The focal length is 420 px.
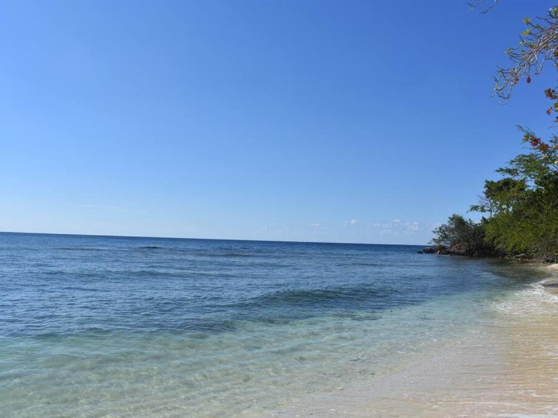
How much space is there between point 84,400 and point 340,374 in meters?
4.06

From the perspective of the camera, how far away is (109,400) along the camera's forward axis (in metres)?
6.15

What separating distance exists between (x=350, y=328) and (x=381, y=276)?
61.8ft

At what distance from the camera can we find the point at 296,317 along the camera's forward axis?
1296 cm

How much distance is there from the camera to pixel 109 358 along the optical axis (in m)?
8.21

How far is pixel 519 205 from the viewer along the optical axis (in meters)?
29.5

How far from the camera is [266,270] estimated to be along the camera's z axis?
32170mm

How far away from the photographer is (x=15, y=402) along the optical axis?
239 inches

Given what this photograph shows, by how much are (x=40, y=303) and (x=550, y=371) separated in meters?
14.6

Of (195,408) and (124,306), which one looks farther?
(124,306)

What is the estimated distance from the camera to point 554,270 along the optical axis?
32022 mm

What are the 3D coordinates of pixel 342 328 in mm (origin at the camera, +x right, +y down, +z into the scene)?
(1696, 3217, 11227)

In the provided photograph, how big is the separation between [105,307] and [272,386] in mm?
9081

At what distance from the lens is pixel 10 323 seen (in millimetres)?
11211

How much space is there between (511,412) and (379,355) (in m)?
3.72

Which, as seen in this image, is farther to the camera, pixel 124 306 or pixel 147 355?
pixel 124 306

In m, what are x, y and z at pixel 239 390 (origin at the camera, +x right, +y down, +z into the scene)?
(-0.60, 2.81, 6.54)

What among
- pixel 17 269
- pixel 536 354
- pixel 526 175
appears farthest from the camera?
pixel 526 175

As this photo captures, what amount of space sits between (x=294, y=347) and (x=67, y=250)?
179 feet

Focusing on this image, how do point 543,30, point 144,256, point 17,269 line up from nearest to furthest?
point 543,30 < point 17,269 < point 144,256

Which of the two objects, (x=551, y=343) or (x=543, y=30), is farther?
(x=551, y=343)

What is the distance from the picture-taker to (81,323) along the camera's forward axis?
1131 cm

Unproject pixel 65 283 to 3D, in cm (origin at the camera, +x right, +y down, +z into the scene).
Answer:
(-994, 348, 1991)
